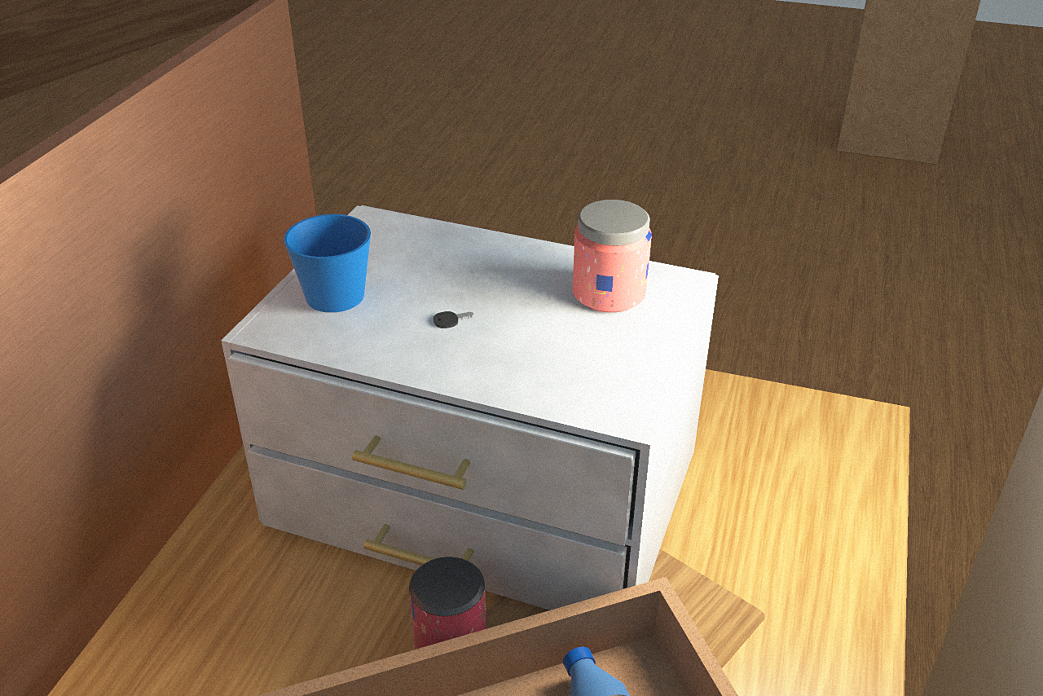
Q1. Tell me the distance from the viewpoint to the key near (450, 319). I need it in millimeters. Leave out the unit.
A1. 1096

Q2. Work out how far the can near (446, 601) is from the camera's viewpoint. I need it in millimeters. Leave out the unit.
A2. 999

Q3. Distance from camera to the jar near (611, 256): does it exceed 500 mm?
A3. Yes.

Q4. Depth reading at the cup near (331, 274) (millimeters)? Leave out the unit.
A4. 1071

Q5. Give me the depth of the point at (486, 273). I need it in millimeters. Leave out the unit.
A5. 1173

